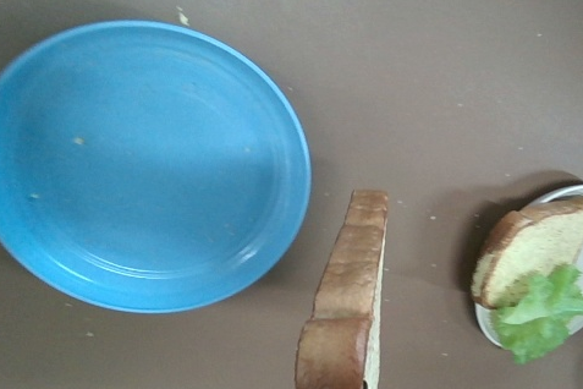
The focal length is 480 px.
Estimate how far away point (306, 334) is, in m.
0.129
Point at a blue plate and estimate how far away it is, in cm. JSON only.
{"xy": [142, 173], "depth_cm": 31.5}
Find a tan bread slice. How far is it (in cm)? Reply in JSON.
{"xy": [538, 237], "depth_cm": 42.3}
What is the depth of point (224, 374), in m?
0.420
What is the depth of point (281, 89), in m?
0.330
